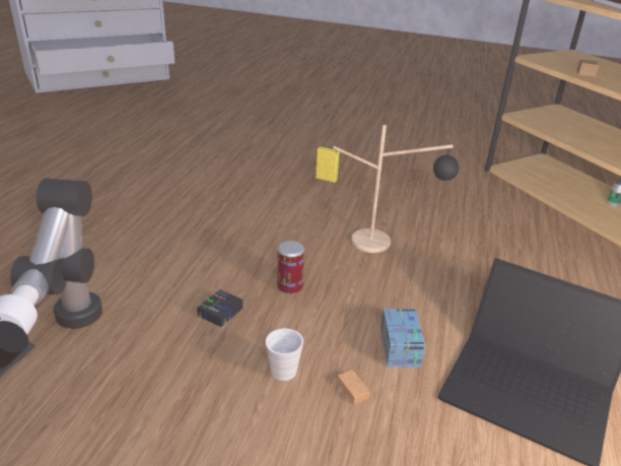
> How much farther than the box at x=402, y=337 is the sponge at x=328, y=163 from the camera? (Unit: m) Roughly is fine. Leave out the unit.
0.4
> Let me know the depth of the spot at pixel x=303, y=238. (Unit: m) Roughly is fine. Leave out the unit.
1.7
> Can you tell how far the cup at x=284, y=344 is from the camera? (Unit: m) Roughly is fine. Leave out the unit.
1.2
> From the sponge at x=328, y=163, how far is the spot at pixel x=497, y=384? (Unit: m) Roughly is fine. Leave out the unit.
0.7
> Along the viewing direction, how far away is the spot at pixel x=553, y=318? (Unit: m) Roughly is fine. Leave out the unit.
1.2
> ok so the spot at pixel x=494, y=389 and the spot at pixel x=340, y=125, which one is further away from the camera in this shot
spot at pixel x=340, y=125
